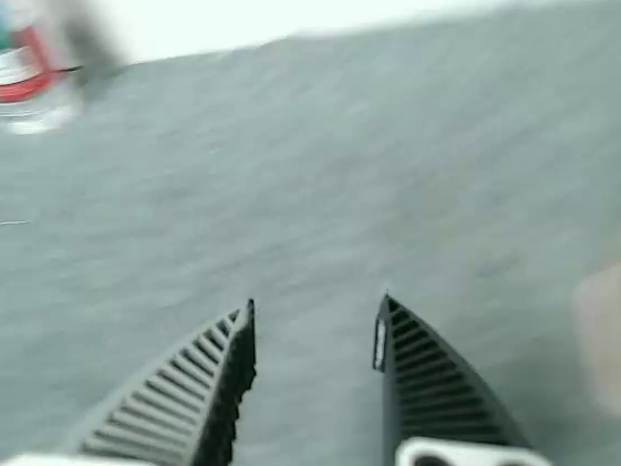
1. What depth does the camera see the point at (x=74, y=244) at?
33.9 cm
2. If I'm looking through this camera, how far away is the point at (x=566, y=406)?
22.6 cm
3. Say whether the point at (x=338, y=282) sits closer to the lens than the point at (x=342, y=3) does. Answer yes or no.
yes
